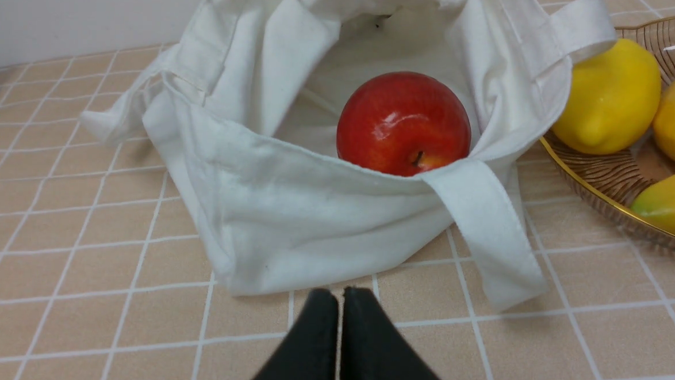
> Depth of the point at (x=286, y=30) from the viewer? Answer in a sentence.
The image puts the point at (x=286, y=30) at a depth of 31.6 cm.
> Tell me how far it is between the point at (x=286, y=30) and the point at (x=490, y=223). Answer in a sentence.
The straight-line distance between the point at (x=286, y=30) and the point at (x=490, y=223) is 18.0 cm.
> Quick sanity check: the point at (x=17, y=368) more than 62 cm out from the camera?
No
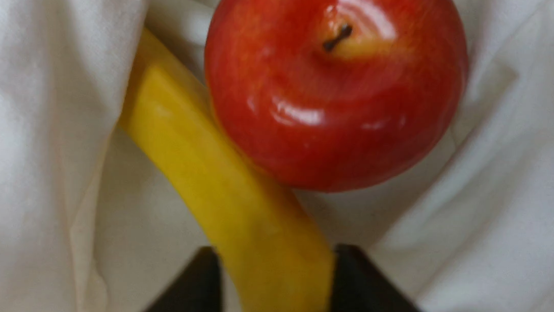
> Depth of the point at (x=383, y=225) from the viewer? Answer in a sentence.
The image puts the point at (x=383, y=225) at a depth of 17.0 cm.
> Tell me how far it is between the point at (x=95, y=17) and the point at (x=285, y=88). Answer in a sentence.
The straight-line distance between the point at (x=95, y=17) and the point at (x=285, y=88) is 5.2 cm.
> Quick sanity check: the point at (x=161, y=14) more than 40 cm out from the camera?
No
